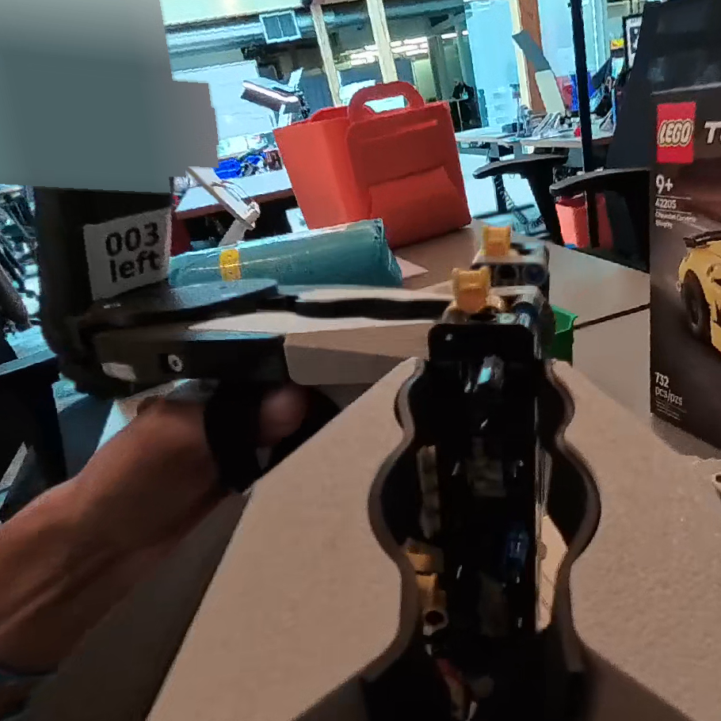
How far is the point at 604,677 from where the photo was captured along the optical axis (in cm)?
6.1

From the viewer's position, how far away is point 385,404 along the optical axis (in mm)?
117

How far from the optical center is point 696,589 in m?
0.069

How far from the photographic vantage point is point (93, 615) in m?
0.276

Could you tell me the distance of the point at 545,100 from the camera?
361.7 centimetres

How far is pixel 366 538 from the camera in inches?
3.37

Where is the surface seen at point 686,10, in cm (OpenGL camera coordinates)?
(70.1, 73.0, -133.1)

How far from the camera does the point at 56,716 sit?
2.72 inches

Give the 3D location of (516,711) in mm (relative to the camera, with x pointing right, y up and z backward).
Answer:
(40, -91, -149)

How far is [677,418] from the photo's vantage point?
50.3cm

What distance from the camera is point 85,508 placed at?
0.256 m

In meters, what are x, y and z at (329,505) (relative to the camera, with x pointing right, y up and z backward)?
(-0.004, -0.022, -0.093)
